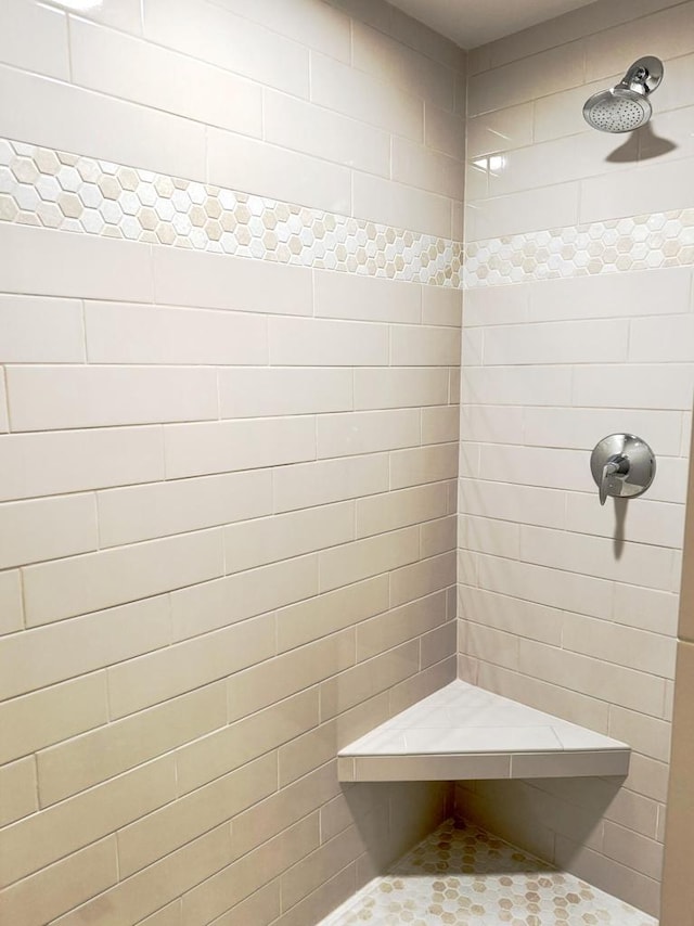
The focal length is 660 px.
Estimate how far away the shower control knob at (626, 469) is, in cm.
158.7
